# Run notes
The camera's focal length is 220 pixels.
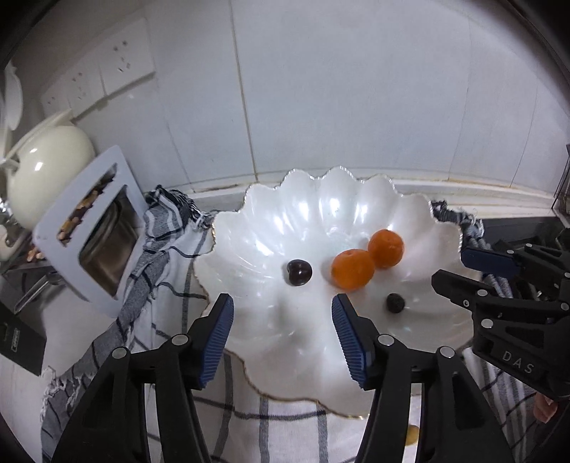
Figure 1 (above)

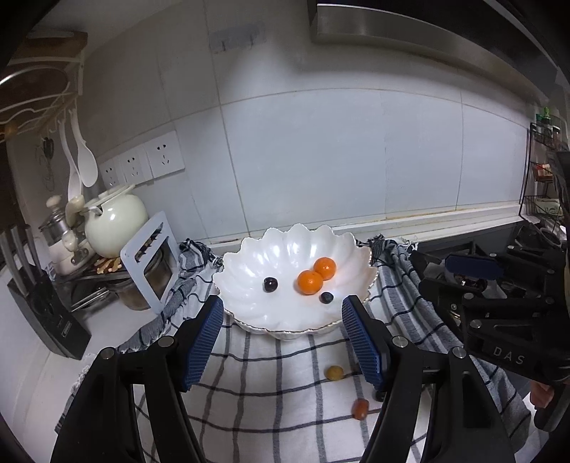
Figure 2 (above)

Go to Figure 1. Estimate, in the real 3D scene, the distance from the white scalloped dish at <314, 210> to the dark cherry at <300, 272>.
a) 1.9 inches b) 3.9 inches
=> b
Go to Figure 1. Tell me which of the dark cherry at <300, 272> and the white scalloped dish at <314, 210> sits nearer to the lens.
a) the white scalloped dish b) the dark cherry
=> b
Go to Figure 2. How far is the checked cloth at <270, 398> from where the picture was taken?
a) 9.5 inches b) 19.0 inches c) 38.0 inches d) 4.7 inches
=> a
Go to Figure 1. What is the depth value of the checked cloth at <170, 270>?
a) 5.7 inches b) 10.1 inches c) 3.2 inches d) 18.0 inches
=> b
